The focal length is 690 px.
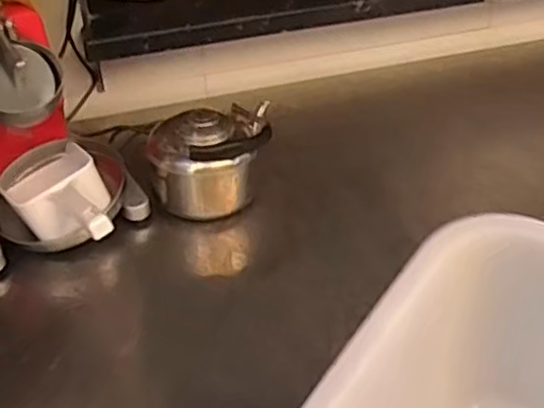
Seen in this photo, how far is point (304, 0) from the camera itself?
119.6 centimetres

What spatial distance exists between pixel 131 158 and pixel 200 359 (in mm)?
505

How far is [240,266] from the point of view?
37.50 inches

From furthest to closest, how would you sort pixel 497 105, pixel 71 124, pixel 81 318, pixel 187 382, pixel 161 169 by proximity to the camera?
pixel 497 105, pixel 71 124, pixel 161 169, pixel 81 318, pixel 187 382

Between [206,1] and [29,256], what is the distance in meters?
0.566

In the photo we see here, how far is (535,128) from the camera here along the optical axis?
1250mm

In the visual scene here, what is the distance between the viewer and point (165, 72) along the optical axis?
1.249m

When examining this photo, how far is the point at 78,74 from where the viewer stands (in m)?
1.198

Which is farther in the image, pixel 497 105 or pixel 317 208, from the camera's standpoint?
pixel 497 105

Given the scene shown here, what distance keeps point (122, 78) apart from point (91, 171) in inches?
13.94

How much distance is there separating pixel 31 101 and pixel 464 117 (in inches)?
30.52

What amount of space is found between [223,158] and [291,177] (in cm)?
16.8

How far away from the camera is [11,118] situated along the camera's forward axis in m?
0.914

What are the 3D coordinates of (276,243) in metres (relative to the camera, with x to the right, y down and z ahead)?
(0.006, 0.059, 1.009)

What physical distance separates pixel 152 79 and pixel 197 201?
1.168 feet

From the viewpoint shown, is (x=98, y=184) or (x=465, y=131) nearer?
(x=98, y=184)

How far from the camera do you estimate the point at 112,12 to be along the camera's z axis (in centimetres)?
126.0

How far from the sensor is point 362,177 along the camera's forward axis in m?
1.117

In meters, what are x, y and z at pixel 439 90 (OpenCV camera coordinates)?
(0.331, -0.224, 1.366)

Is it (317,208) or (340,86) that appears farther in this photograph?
(340,86)

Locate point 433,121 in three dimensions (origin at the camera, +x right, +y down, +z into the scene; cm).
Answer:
(29.4, -15.1, 126.4)

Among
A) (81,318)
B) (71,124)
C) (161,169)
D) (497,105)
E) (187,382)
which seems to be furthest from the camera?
(497,105)

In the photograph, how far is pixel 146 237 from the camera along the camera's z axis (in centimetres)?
99.5
